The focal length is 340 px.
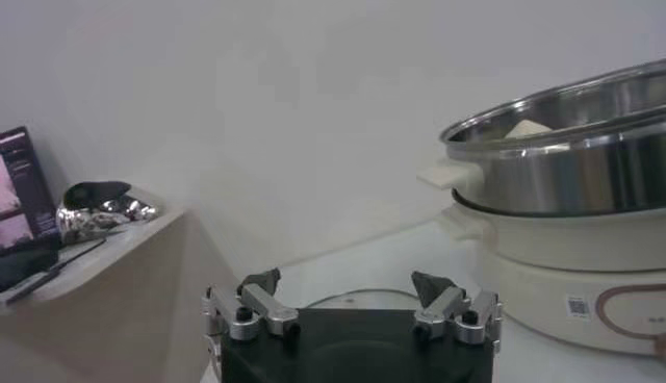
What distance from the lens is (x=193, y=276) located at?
78.6 centimetres

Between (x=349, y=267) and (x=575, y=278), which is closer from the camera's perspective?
(x=575, y=278)

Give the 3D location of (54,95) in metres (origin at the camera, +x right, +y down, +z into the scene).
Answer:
(-0.564, -0.197, 0.682)

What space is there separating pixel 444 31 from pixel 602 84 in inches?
12.08

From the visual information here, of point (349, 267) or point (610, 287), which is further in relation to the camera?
point (349, 267)

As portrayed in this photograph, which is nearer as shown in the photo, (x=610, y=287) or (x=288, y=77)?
(x=610, y=287)

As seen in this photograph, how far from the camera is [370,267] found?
637 millimetres

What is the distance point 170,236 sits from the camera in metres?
0.76

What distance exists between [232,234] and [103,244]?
9.80 inches

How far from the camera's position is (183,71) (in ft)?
2.21

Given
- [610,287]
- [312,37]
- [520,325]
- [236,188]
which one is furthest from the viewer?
[236,188]

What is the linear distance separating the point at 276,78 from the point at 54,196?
0.55 metres

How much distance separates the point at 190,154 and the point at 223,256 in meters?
0.24

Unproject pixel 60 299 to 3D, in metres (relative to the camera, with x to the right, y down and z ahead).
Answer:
(-0.645, 0.250, 0.797)

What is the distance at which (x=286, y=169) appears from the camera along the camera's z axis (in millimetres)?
722

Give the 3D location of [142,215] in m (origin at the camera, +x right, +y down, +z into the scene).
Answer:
(-0.378, 0.045, 0.669)

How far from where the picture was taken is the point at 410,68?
672 mm

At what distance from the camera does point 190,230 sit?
75.7 cm

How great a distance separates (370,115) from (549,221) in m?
0.46

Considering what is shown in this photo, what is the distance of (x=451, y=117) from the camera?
0.69 m

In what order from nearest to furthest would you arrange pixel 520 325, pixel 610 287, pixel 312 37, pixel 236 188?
pixel 610 287 → pixel 520 325 → pixel 312 37 → pixel 236 188

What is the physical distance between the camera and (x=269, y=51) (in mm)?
664

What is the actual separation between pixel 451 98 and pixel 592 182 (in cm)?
46.6
